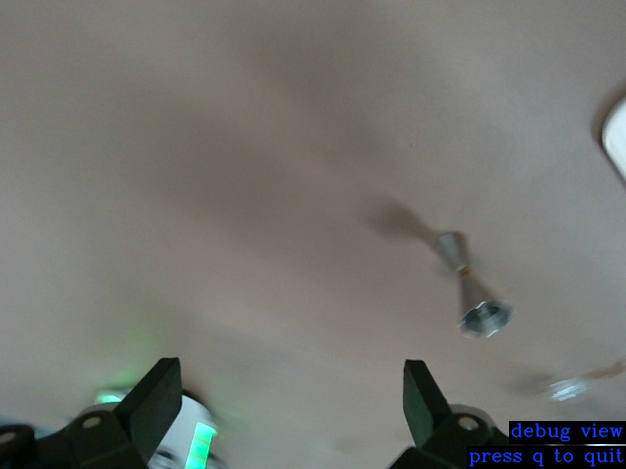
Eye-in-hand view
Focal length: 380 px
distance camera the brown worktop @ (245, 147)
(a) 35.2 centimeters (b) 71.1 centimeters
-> (a) 35.2 centimeters
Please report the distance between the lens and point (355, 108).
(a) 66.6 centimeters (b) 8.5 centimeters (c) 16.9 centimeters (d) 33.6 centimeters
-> (d) 33.6 centimeters
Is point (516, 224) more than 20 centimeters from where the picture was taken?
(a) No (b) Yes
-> (b) Yes
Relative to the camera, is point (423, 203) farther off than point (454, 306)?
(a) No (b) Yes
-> (a) No
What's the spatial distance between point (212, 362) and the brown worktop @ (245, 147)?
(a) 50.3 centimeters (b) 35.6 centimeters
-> (b) 35.6 centimeters
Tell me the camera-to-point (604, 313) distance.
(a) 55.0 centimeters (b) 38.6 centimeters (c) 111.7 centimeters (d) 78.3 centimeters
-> (a) 55.0 centimeters
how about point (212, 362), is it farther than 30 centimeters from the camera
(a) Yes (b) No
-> (a) Yes
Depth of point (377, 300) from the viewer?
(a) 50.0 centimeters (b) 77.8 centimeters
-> (a) 50.0 centimeters
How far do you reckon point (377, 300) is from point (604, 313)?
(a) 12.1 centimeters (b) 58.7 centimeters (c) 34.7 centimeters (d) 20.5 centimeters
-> (c) 34.7 centimeters
